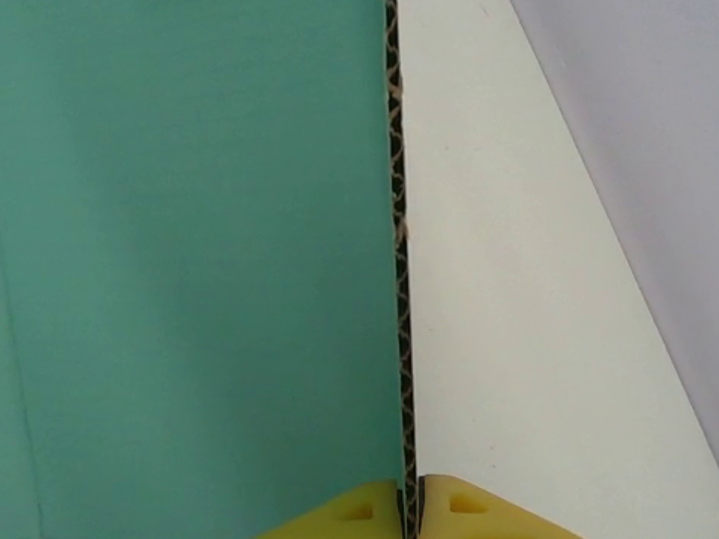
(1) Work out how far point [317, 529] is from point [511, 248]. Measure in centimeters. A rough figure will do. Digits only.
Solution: 30
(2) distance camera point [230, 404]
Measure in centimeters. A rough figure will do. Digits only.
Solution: 10
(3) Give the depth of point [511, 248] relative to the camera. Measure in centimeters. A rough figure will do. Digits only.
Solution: 35
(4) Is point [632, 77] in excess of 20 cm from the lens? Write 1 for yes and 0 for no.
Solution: 1
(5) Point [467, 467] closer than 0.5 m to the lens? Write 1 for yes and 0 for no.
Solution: 1
